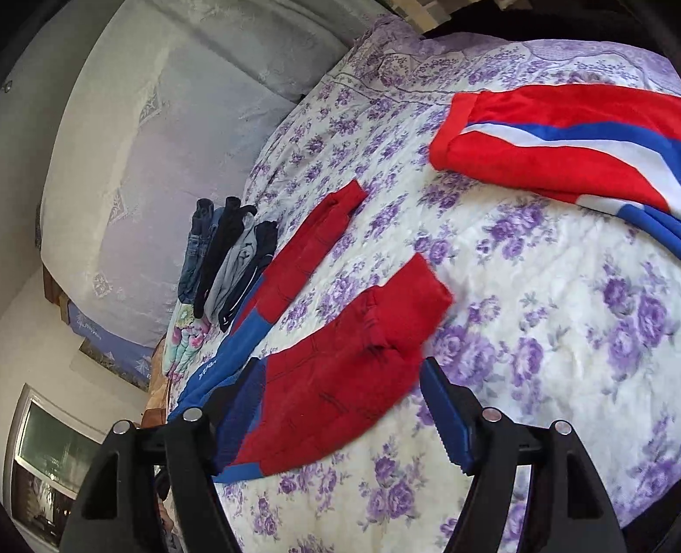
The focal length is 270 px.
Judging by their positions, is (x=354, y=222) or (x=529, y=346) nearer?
(x=529, y=346)

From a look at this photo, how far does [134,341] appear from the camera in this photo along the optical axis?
3.926 ft

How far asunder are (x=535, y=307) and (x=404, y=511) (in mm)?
136

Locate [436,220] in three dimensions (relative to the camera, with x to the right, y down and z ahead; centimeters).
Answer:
(8.3, -4.9, 21.8)

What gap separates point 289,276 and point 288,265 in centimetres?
3.3

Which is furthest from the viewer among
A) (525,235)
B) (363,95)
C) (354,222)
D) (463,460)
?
(363,95)

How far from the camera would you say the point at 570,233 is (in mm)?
110

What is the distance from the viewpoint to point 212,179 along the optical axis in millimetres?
837

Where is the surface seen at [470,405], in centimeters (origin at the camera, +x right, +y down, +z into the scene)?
(4.4, 4.3, 7.5)

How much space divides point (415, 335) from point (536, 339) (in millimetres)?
75

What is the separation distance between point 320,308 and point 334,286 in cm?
3.0

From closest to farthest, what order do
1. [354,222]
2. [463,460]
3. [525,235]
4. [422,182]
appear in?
[463,460]
[525,235]
[422,182]
[354,222]

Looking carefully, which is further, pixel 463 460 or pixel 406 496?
pixel 406 496

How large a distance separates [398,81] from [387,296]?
23.21 inches

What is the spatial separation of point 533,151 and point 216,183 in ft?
3.101

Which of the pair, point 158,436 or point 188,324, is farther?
point 188,324

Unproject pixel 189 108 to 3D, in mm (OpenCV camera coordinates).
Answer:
(-494, -563, 651)

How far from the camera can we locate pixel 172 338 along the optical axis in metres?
0.747

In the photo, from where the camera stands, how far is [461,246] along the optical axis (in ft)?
0.590

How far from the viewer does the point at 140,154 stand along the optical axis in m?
0.719

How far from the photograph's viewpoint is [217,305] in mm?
613

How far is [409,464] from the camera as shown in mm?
124

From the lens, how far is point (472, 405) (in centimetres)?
7.5
